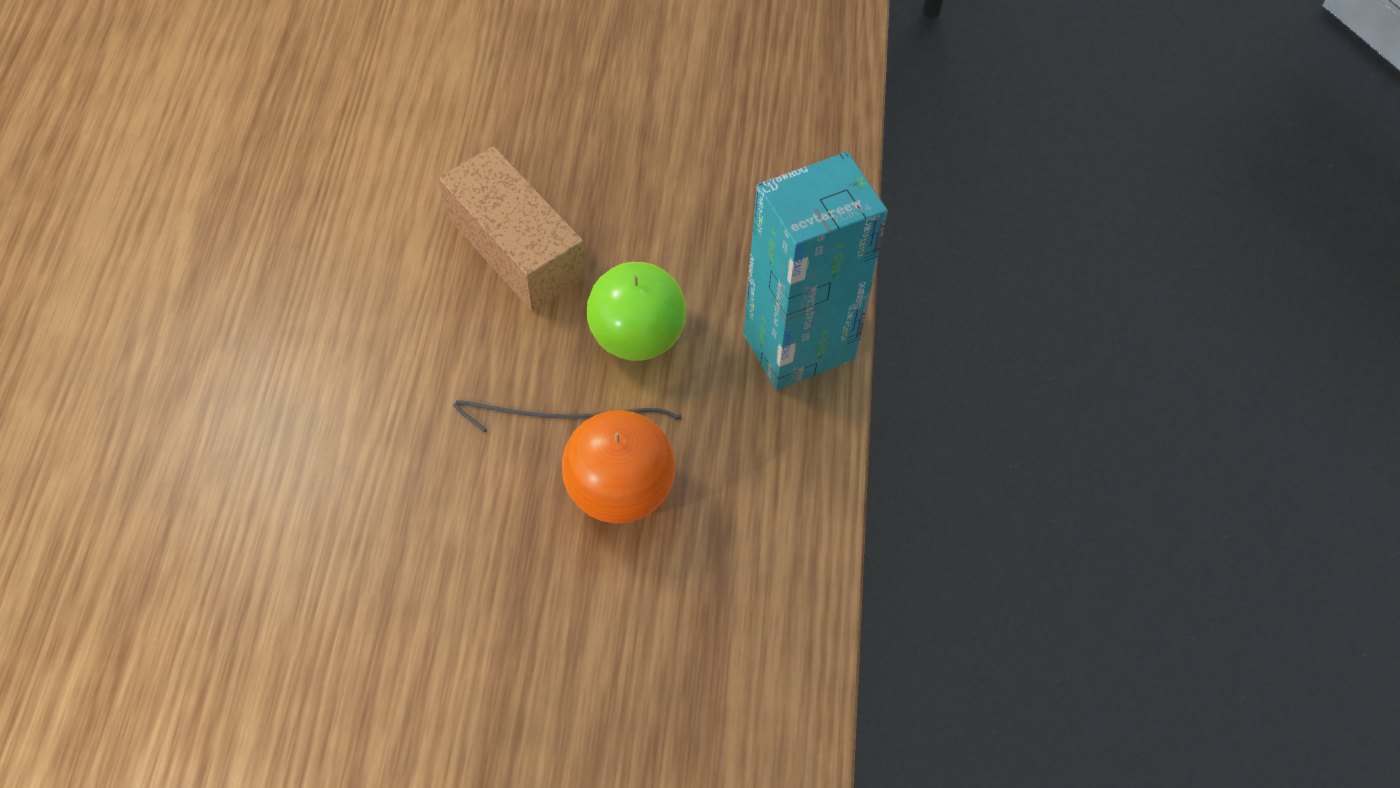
The camera sees the box seen at [812, 268] at a depth of 41 inches.
Between the point at [878, 304] and the box seen at [812, 268], the distance is 40 inches.
Going straight from the point at [517, 245] to the point at [876, 392] covers 35 inches.
